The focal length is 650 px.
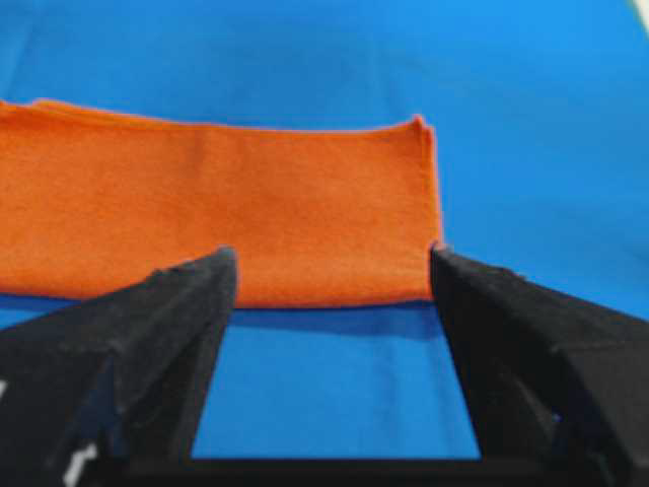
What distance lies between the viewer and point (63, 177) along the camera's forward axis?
0.410m

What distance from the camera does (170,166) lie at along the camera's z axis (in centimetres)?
42.3

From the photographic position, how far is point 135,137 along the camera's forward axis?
43.7 centimetres

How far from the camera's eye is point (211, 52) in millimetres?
504

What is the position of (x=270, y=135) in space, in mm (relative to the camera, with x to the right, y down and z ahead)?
(-29, -71, 444)

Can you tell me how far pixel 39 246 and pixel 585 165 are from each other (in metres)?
0.370

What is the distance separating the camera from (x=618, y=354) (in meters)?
0.080

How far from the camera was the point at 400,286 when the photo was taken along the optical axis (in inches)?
14.37

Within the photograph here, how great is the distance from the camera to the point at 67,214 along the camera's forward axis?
39.2 cm

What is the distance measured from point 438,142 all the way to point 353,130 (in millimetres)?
62

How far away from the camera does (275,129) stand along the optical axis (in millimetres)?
455

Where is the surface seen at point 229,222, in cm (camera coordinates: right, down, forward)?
(-5.1, -1.0, 39.4)

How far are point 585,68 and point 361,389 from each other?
14.02 inches

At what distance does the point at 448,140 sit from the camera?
0.464 meters

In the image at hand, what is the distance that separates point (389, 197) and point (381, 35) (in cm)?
18.7

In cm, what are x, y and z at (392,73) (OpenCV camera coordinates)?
(6.3, -13.0, 50.7)

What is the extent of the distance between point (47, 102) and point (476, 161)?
300mm

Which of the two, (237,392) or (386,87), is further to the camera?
(386,87)

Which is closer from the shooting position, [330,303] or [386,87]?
[330,303]

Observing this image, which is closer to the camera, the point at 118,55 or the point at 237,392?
the point at 237,392

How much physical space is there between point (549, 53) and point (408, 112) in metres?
0.156
